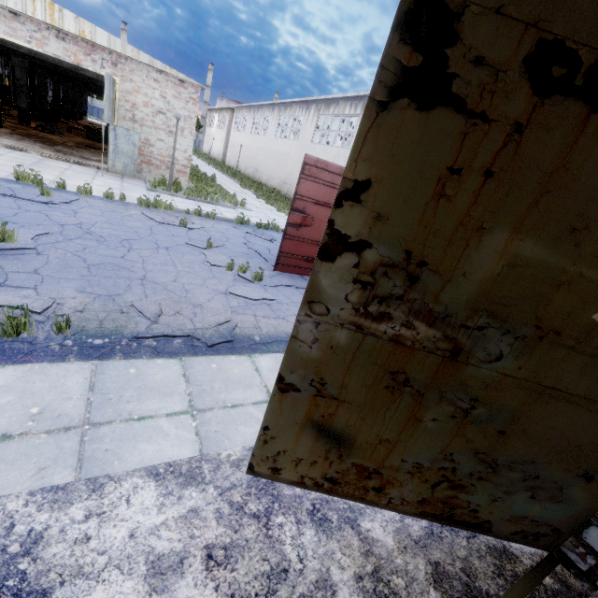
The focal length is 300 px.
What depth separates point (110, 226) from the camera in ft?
26.1

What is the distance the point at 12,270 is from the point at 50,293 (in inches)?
37.7

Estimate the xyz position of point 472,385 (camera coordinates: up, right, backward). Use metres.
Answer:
(-0.58, 1.17, -2.01)

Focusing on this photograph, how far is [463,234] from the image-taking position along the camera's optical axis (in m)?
1.65

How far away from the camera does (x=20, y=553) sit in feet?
6.24

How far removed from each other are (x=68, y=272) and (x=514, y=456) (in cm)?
666

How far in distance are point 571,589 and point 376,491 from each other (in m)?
1.74

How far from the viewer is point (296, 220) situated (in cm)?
773

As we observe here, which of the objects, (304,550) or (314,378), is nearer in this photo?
(314,378)

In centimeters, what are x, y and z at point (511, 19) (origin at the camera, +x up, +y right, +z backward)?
(121, 92, -129)

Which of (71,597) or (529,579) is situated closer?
(71,597)

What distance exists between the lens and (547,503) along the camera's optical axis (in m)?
2.40

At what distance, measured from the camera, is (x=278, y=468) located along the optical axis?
7.94ft

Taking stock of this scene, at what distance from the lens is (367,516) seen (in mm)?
2648

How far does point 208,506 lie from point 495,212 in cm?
293

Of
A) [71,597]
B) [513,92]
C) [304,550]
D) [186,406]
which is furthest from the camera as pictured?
[186,406]

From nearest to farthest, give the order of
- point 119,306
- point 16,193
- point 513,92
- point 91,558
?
1. point 513,92
2. point 91,558
3. point 119,306
4. point 16,193

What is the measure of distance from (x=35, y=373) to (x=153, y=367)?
3.79 ft

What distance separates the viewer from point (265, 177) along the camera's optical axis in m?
31.8

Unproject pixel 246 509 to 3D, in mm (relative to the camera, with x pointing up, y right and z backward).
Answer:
(-1752, -439, -2486)

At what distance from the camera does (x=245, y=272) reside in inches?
294

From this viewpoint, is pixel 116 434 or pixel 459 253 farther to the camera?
pixel 116 434

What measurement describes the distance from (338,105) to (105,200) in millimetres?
18009
